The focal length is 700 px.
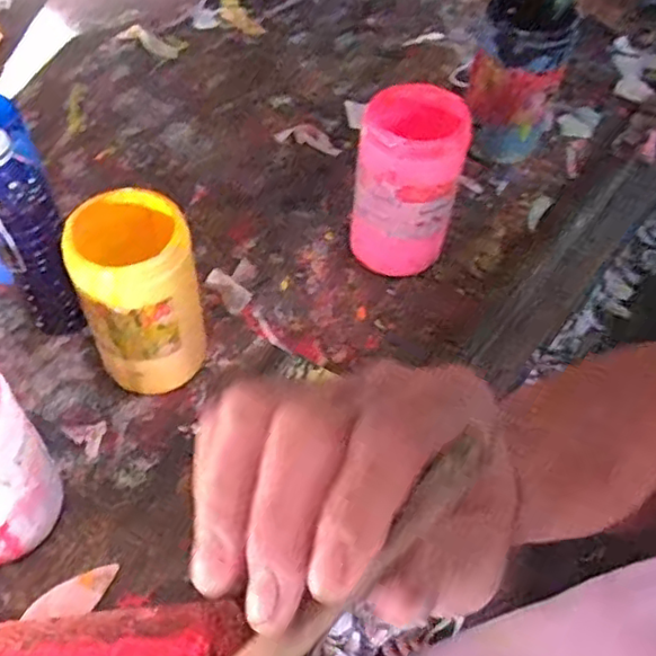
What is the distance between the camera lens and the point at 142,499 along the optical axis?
1.840 ft

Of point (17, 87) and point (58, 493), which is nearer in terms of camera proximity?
point (58, 493)

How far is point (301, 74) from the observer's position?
91.0 cm

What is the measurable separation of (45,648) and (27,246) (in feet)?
1.01

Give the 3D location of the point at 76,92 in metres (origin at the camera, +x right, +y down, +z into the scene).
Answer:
(-0.320, -0.298, 0.866)

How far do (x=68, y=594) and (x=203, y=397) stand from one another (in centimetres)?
19.3

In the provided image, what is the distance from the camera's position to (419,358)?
678 millimetres

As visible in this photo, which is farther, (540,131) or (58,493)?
(540,131)

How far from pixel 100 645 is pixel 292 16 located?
871 millimetres

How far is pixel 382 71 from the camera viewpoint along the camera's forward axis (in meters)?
0.90

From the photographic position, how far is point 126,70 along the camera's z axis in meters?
0.91

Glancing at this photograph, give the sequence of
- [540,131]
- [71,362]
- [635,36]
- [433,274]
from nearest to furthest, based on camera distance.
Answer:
[71,362]
[433,274]
[540,131]
[635,36]

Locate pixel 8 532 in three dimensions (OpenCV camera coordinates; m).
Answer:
(-0.228, 0.146, 0.486)

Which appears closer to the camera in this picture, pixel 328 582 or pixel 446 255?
pixel 328 582

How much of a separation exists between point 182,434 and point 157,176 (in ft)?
1.11

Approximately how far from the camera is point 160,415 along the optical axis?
60.8cm

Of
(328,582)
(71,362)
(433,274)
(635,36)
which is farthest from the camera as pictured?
(635,36)

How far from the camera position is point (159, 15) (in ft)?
3.33

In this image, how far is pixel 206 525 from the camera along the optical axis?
0.21m

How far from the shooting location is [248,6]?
997 mm

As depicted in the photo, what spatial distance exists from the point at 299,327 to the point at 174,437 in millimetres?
159

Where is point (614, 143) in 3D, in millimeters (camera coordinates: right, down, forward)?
(339, -219, 845)

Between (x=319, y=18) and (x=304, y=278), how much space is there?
1.558ft
